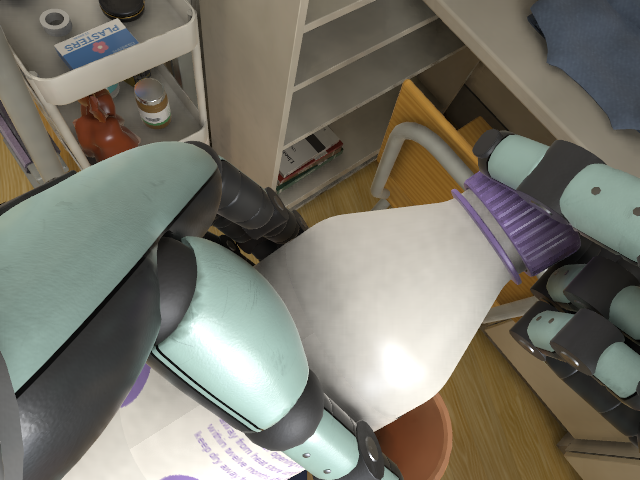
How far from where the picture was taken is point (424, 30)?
3.802 ft

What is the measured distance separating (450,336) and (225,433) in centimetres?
7.9

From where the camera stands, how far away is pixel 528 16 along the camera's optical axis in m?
0.78

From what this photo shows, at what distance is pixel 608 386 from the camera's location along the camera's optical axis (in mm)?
127

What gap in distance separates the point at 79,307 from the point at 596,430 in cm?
136.8

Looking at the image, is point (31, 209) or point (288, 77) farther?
point (288, 77)

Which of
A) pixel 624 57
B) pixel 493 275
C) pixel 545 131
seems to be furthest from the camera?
pixel 545 131

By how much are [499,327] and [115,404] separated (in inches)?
50.41

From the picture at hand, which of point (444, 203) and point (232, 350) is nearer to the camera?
point (232, 350)

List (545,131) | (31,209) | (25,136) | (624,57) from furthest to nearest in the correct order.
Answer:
(545,131) → (624,57) → (25,136) → (31,209)

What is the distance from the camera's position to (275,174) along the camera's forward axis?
1.05 meters

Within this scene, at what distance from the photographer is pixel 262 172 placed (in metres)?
1.10

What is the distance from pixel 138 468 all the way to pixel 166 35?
0.70 meters

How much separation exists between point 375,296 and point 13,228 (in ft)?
0.30

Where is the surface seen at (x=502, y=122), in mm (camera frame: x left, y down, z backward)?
(-599, -386, -1473)

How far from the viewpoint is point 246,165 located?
1.17m

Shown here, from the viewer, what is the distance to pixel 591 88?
28.97 inches

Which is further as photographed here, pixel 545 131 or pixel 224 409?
pixel 545 131

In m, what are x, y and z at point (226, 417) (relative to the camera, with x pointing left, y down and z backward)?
(0.021, 0.040, -0.101)

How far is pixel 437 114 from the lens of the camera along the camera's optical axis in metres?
0.57

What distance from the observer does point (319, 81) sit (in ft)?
3.41

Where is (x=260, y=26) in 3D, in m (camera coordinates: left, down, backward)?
(0.097, -0.347, -0.731)

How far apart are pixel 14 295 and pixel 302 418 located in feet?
0.23
